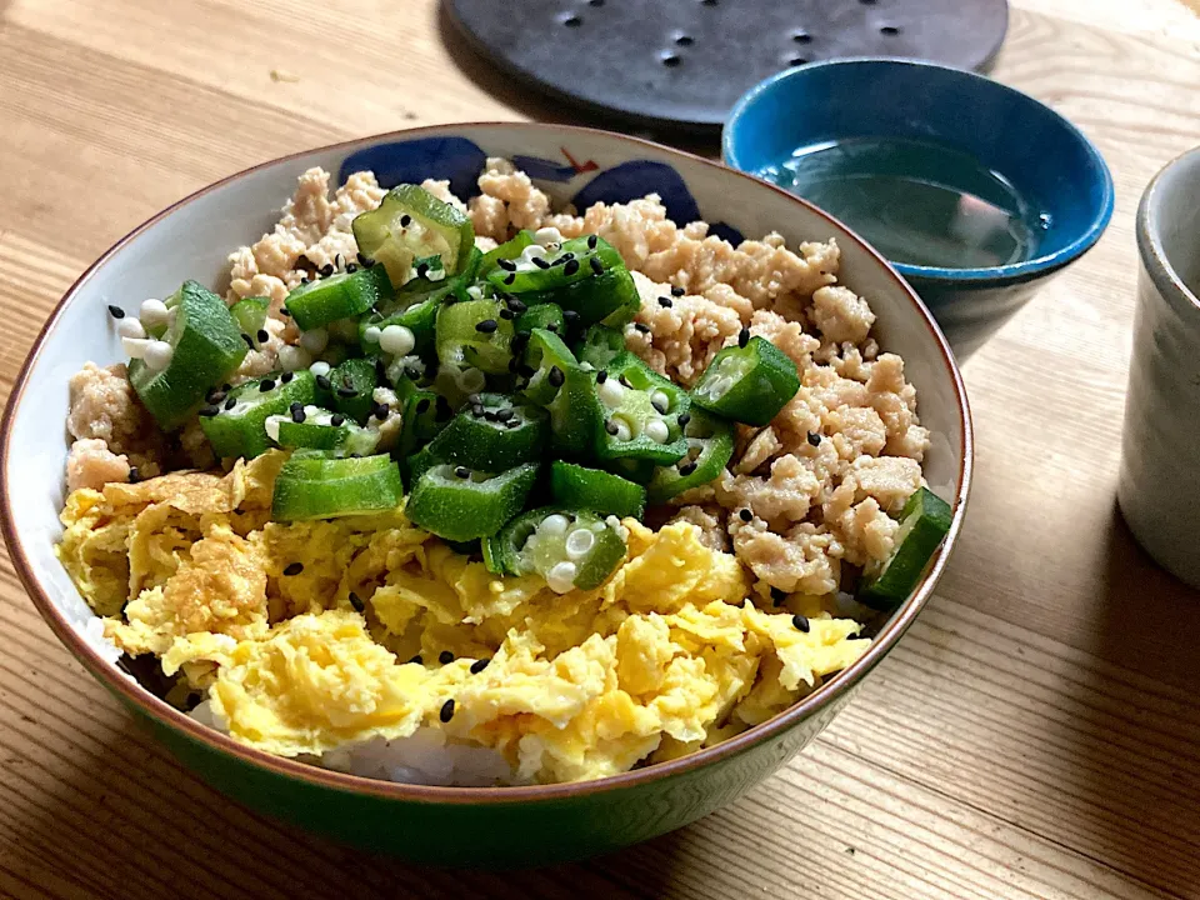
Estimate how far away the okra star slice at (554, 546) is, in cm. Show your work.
Edge pixels: (482, 543), (624, 558)
Physical size ≈ 2.3 cm
Apparent size = √((624 − 482)² + (558 − 543)²) = 143 px
Focal length ≈ 1190 px
Depth = focal length × physical size ÷ apparent size = 1190 × 2.3 ÷ 143 = 19.1 cm
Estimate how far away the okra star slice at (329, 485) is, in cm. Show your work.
Edge pixels: (273, 489), (403, 489)
Physical size ≈ 2.1 cm
Apparent size = 403 − 273 = 130 px
Depth = focal length × physical size ÷ apparent size = 1190 × 2.1 ÷ 130 = 19.2 cm
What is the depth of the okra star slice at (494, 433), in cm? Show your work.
Edge pixels: (427, 444), (546, 444)
Physical size ≈ 2.0 cm
Apparent size = 546 − 427 = 119 px
Depth = focal length × physical size ÷ apparent size = 1190 × 2.0 ÷ 119 = 20.0 cm
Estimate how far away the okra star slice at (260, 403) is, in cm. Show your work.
Edge pixels: (212, 449), (313, 374)
Physical size ≈ 2.2 cm
Apparent size = √((313 − 212)² + (449 − 374)²) = 126 px
Depth = focal length × physical size ÷ apparent size = 1190 × 2.2 ÷ 126 = 20.8 cm
